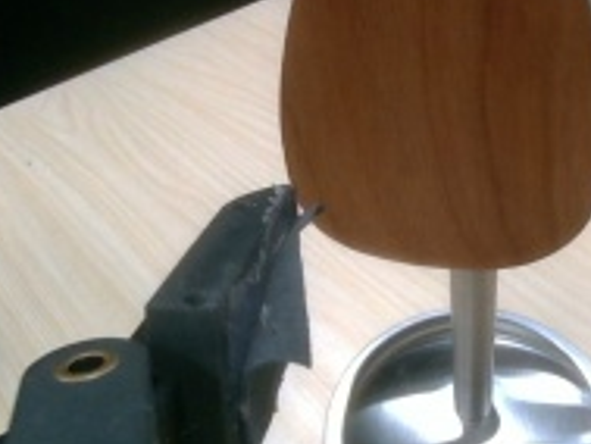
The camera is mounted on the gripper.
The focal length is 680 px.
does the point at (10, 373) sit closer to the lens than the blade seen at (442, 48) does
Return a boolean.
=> False
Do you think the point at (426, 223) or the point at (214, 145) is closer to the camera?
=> The point at (426, 223), by the look of it.
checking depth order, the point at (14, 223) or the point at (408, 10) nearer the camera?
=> I'd say the point at (408, 10).
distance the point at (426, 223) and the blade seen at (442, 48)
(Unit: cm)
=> Close to 4.7 centimeters.
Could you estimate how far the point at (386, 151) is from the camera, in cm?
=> About 15.5 centimeters.
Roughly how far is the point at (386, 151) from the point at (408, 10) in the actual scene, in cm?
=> About 3.5 centimeters.
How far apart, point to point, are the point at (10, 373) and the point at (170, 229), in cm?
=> roughly 12.5 centimeters
